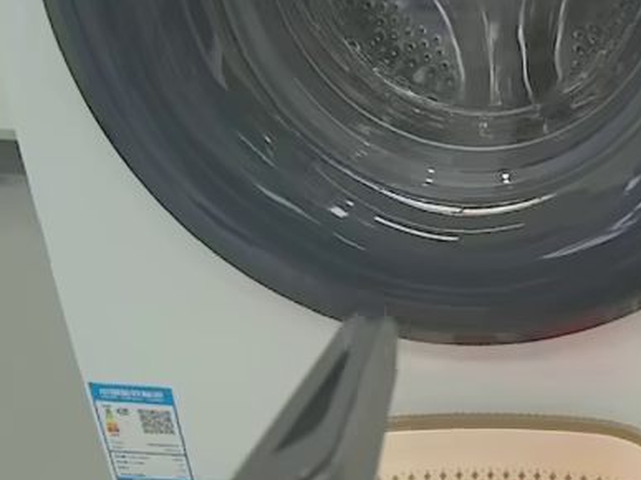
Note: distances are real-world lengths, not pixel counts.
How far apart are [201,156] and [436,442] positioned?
0.826ft

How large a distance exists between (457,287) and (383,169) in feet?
0.299

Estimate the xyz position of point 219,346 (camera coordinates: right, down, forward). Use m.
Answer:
(-0.069, 0.078, 0.639)

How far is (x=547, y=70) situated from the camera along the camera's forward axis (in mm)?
520

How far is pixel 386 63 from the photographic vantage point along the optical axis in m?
0.554

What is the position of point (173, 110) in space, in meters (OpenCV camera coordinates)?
(-0.086, -0.080, 0.549)

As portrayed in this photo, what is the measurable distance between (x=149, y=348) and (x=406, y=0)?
12.41 inches

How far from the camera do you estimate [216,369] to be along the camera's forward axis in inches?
25.62

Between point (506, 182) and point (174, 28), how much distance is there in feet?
0.724

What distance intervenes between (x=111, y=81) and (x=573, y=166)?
11.25 inches

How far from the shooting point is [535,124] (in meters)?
0.528

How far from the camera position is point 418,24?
54.5 centimetres

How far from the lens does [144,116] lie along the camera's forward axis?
55.3 cm

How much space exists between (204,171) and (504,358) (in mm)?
240

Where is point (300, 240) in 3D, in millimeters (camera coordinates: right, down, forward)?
(-11, 1, 558)

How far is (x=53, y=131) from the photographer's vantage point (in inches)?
23.22

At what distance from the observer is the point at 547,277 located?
1.677ft

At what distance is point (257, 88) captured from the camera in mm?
549
